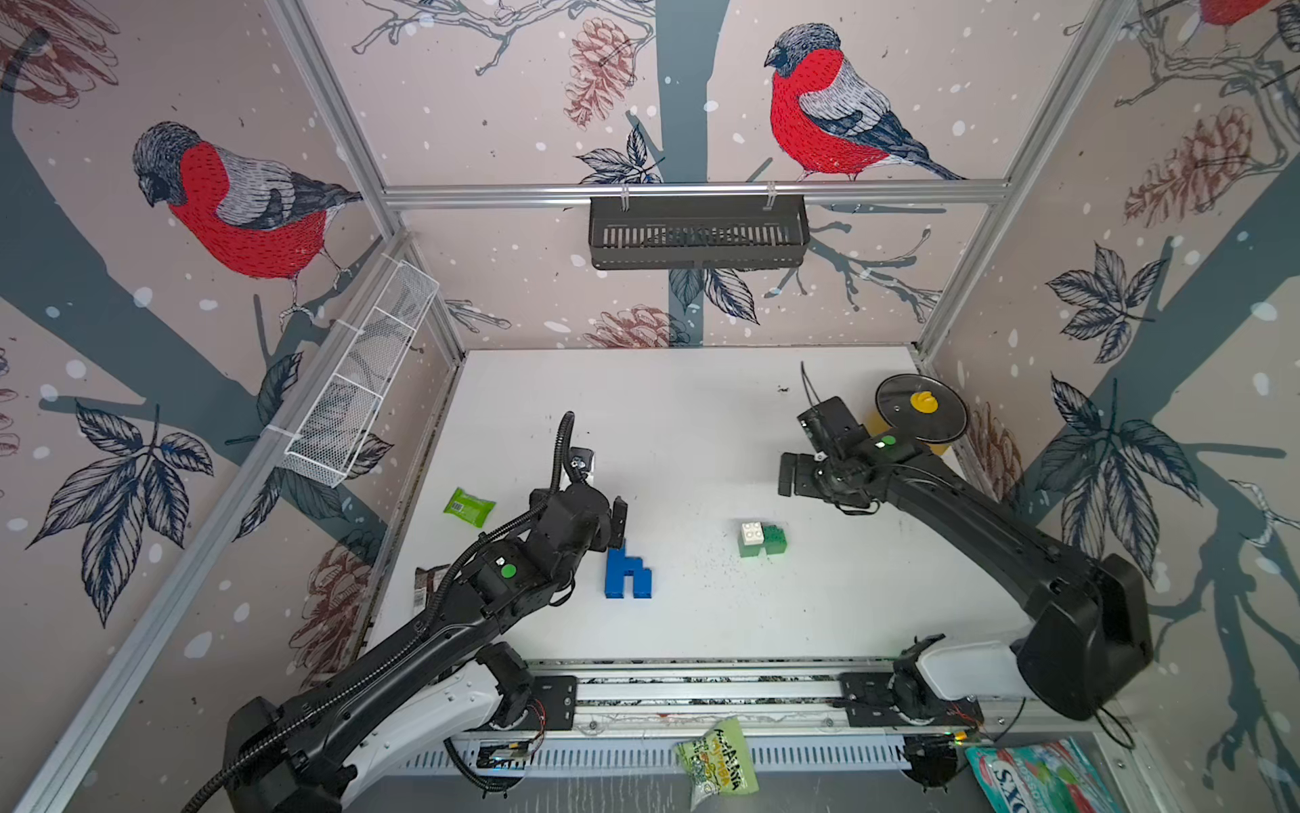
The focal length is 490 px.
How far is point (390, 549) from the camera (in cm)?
96.7
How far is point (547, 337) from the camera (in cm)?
124.2
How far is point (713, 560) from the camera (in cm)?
89.3
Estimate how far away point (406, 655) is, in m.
0.456
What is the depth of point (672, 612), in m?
0.833
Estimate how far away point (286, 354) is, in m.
0.747
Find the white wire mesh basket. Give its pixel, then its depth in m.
(323, 450), 0.729 m
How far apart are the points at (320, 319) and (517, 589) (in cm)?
61.2
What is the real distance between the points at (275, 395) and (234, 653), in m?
0.340
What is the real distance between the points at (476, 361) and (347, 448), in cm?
50.7
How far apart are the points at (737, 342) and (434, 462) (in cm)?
75.8
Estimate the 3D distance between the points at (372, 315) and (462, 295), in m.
0.345
